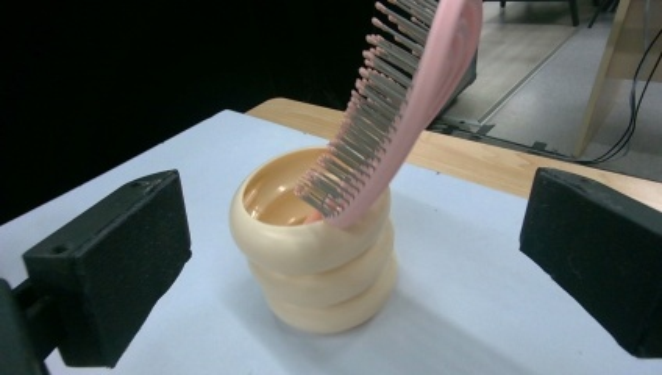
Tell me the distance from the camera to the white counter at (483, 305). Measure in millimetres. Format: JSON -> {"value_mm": 231}
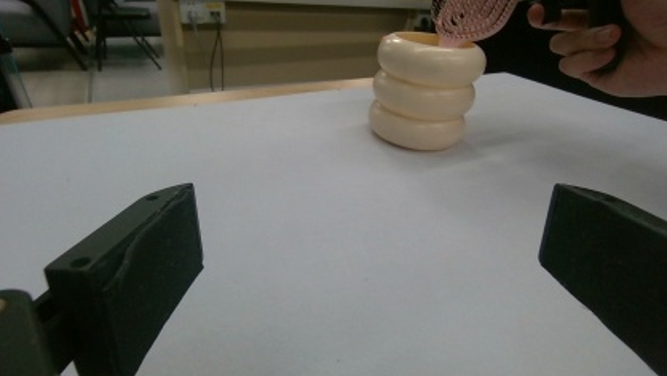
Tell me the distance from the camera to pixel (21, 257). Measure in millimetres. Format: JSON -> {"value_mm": 195}
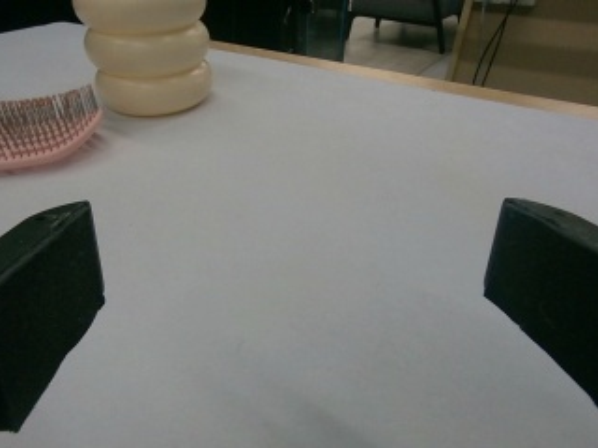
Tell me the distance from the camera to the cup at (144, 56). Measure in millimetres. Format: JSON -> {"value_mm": 301}
